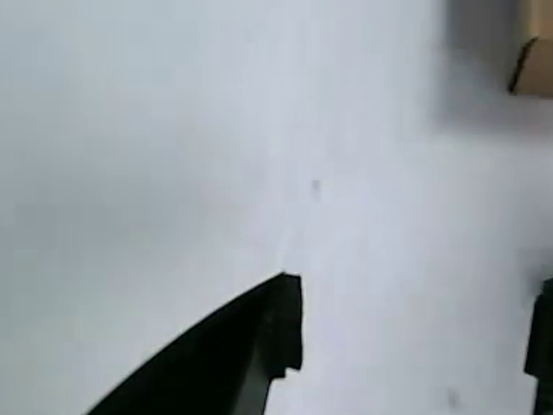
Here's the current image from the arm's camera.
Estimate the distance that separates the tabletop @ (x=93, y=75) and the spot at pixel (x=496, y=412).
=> 24.7 cm
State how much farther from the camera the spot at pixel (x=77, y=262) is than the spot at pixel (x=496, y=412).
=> 5.3 cm
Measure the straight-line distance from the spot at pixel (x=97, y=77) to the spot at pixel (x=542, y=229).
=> 22.7 cm
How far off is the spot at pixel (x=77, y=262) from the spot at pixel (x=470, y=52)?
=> 20.9 cm
